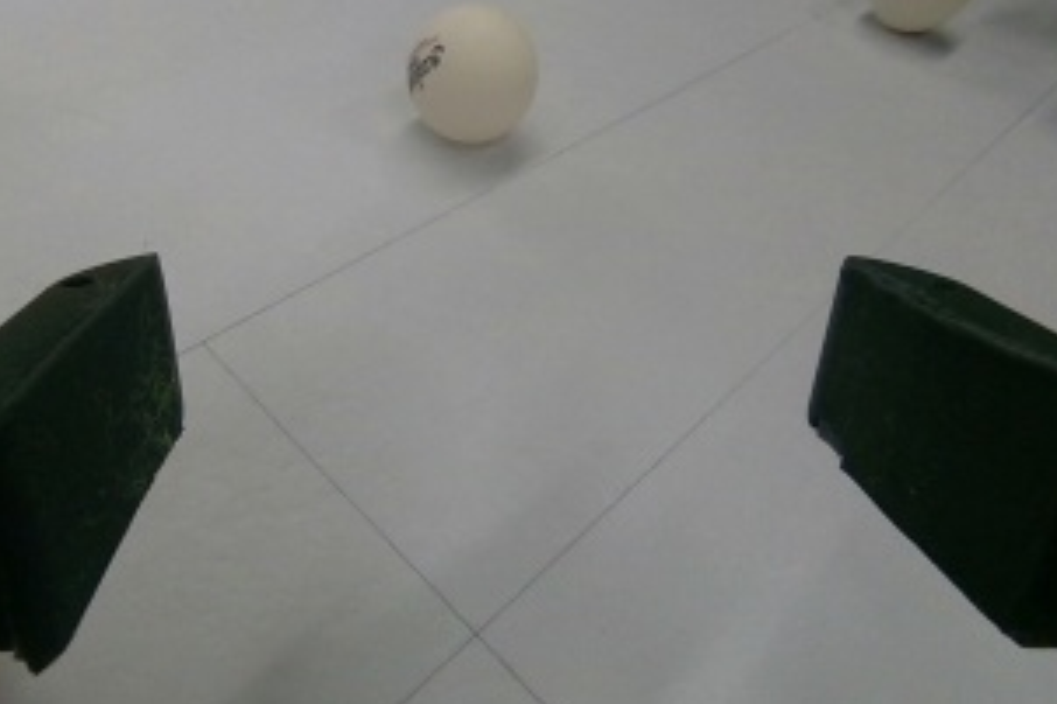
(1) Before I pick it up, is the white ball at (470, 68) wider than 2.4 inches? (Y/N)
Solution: N
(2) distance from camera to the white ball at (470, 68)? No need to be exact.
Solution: 8 inches
